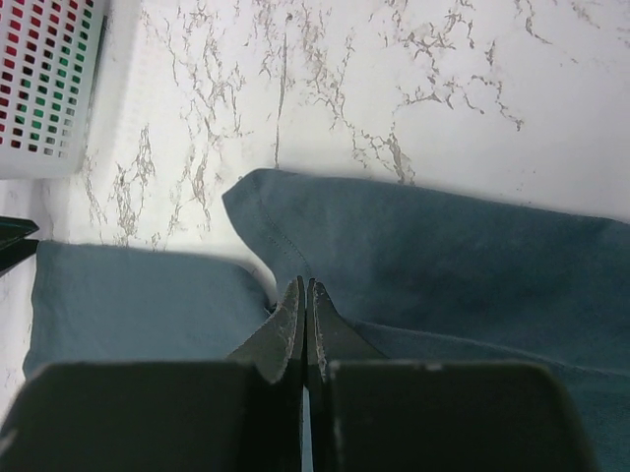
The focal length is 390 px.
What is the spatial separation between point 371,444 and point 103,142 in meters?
0.406

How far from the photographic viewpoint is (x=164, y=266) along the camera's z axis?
282 millimetres

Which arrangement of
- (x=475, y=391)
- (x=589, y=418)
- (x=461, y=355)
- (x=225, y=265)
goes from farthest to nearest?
(x=225, y=265) > (x=461, y=355) > (x=589, y=418) > (x=475, y=391)

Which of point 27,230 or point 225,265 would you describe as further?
point 27,230

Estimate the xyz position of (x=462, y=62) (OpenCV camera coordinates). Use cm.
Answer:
(6.5, -7.6, 16.6)

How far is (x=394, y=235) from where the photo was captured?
6.78 inches

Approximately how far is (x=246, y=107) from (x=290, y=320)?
18.3 cm

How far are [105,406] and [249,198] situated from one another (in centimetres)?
19.6

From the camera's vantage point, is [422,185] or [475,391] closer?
[475,391]

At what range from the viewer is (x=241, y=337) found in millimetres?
225

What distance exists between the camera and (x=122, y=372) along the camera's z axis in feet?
0.110

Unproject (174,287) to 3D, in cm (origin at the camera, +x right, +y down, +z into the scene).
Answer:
(-9.8, 3.6, 27.2)

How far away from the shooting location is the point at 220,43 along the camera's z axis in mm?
270

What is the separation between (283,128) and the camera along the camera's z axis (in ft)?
0.741

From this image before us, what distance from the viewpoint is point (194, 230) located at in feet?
0.882

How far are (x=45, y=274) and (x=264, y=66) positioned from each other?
349 mm

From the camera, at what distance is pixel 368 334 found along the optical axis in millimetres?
175

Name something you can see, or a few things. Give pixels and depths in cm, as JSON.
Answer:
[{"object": "blue-grey fabric", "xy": [443, 256], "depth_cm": 16.0}]
